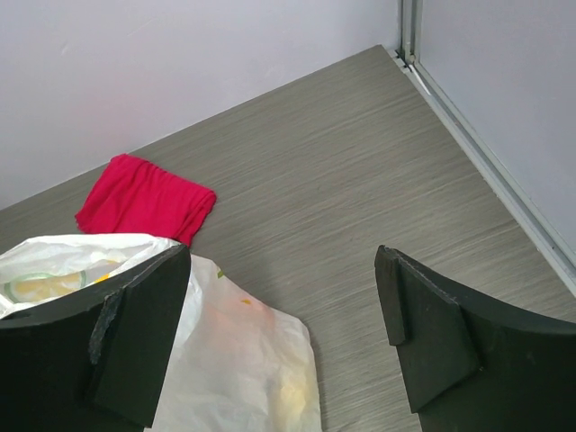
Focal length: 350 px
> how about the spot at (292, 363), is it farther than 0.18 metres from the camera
Yes.
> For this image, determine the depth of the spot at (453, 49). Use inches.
Approximately 20.4 inches.
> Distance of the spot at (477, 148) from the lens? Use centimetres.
Approximately 49.6 centimetres.
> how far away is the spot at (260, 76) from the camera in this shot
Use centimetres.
Approximately 62.7 centimetres.
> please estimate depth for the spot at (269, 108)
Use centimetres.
Approximately 63.7 centimetres.
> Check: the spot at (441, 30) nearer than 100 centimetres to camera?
Yes.
